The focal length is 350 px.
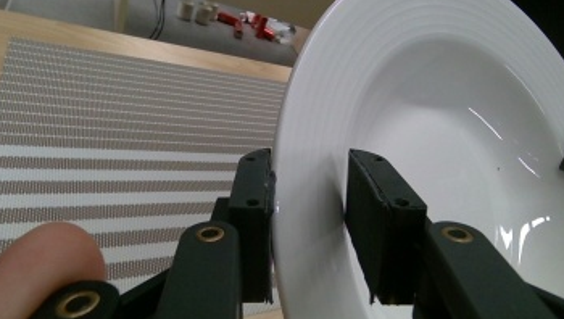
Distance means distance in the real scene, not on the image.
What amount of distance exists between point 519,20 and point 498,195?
89 mm

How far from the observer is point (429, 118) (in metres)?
0.170

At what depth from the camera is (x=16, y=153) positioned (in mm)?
242

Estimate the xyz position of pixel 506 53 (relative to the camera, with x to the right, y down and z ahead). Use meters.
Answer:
(0.111, -0.052, 0.172)

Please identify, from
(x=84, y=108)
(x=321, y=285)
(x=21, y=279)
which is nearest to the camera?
(x=21, y=279)

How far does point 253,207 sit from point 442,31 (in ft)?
0.420

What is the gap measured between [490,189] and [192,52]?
15.23 inches

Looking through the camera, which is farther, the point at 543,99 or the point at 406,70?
the point at 543,99

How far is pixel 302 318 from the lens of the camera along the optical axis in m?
0.080

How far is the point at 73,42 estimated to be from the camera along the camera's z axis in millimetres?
364

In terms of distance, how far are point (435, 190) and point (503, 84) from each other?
0.067 meters

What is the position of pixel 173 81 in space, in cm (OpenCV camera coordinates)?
(-12.1, -8.7, 38.8)

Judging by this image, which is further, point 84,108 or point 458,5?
point 84,108

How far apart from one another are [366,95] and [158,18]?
196.7 centimetres

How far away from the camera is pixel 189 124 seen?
34.3cm

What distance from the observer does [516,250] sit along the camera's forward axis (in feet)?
0.568

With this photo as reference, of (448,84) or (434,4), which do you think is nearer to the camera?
(434,4)

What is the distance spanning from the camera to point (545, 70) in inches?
7.09

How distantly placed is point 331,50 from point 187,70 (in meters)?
0.341

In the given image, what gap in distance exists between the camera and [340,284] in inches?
3.47

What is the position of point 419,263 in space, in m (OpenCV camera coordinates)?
(0.028, 0.021, 0.072)

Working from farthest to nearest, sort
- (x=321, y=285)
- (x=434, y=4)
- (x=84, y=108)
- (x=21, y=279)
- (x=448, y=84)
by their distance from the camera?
(x=84, y=108) → (x=448, y=84) → (x=434, y=4) → (x=321, y=285) → (x=21, y=279)

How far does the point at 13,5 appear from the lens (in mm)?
1434
